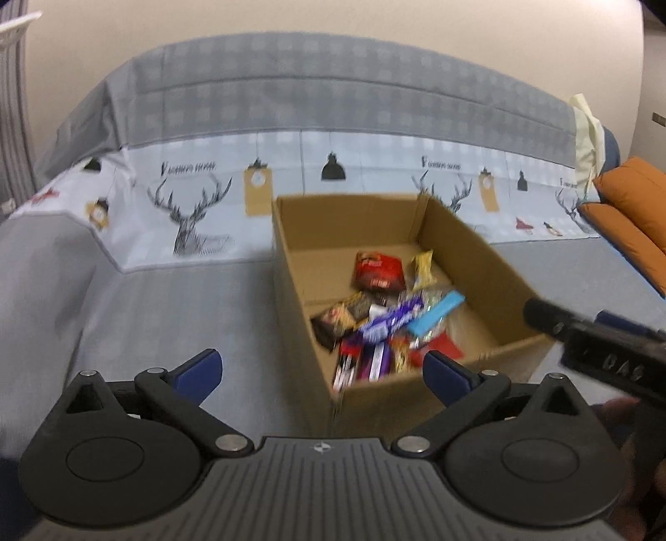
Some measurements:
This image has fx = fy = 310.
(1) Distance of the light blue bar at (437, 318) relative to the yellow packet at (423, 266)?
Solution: Roughly 10.3 centimeters in a straight line.
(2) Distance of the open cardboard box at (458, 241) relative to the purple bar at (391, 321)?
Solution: Roughly 20.1 centimeters in a straight line.
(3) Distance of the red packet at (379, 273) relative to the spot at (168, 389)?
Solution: Roughly 41.9 centimeters in a straight line.
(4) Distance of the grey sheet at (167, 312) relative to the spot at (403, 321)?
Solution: Roughly 34.0 centimeters in a straight line.
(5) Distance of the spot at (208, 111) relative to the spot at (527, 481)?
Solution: Roughly 73.7 centimeters in a straight line.
